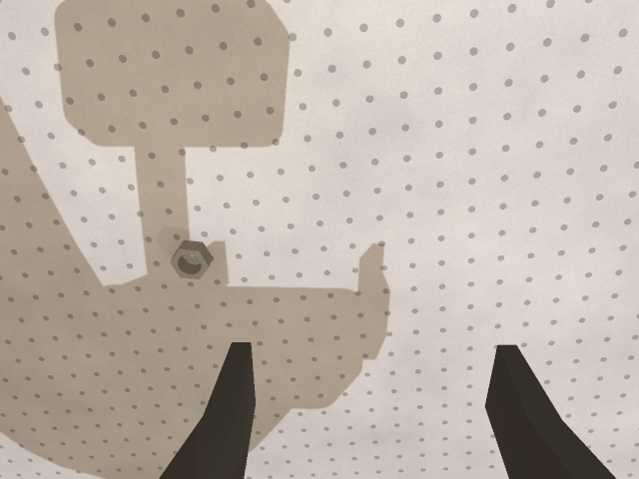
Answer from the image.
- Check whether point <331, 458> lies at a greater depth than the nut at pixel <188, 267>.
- yes
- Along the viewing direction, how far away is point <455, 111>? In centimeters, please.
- 17.6 centimeters
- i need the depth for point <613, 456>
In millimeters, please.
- 256 millimeters
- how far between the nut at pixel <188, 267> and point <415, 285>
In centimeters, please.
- 8.8 centimeters
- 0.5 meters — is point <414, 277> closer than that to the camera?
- yes
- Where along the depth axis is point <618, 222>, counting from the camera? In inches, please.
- 7.6 inches
